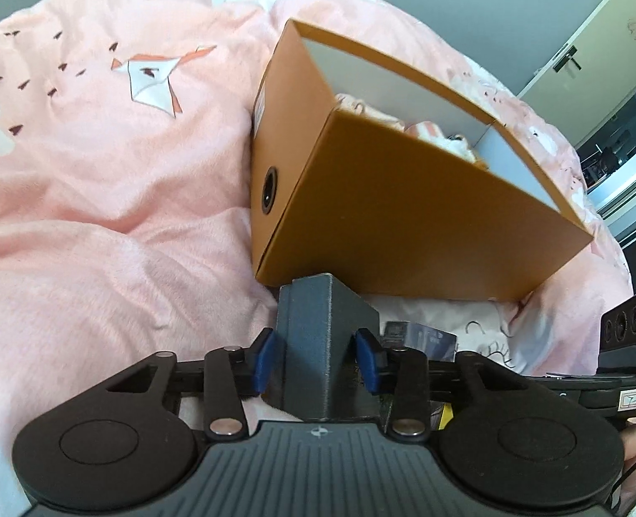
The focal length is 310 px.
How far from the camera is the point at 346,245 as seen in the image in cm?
16.5

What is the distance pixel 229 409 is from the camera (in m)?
0.066

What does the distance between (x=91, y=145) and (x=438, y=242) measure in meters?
0.249

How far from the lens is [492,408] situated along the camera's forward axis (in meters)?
0.060

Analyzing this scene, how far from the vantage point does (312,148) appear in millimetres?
118

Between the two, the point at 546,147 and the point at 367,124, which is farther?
the point at 546,147

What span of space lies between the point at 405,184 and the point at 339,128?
0.142 ft

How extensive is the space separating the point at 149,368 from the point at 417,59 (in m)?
0.518

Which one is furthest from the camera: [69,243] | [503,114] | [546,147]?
[546,147]

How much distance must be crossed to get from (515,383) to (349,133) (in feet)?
0.333

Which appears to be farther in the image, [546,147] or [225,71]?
[546,147]

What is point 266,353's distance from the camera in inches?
4.42

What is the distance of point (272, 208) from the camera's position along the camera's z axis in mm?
162

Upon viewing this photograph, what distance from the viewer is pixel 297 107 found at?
0.147 meters

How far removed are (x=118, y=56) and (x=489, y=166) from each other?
18.29 inches

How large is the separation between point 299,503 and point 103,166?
0.219 m

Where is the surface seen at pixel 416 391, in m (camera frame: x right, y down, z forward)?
(0.026, 0.035, 0.073)

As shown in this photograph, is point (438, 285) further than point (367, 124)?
Yes

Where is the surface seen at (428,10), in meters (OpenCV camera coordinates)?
(0.654, -1.479, 1.323)

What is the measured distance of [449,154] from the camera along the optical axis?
0.122 metres

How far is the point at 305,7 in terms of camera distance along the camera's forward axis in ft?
1.153

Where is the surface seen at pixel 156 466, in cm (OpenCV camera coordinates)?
(-3.1, 4.0, 4.4)

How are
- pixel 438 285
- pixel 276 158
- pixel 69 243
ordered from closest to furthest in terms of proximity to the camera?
pixel 69 243
pixel 276 158
pixel 438 285
